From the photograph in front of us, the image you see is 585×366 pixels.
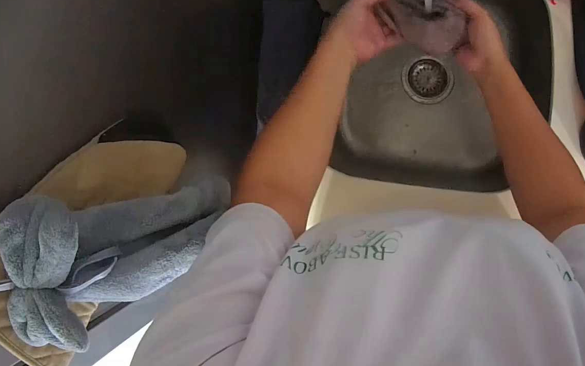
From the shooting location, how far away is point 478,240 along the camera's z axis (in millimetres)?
191

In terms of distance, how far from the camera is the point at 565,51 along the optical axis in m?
0.29

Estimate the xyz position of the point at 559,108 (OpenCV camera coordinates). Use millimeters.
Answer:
(369, -113, 319)

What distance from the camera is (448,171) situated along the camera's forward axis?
508 millimetres

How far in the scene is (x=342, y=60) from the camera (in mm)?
369

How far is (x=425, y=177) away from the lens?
51.9cm

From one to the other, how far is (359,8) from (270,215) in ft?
0.96

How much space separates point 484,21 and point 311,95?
0.816 feet

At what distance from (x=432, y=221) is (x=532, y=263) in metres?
0.09

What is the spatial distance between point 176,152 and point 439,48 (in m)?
0.37

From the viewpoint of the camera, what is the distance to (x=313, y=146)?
33.6 centimetres

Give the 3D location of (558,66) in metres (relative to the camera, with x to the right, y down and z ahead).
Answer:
(0.367, -0.176, 0.306)

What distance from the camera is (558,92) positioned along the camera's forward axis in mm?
315

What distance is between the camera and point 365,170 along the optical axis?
56.8 centimetres

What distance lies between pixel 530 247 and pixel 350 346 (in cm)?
14.4

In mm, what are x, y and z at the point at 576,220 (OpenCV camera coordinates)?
(301, 37, 234)

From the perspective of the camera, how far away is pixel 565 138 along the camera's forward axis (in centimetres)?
32.0
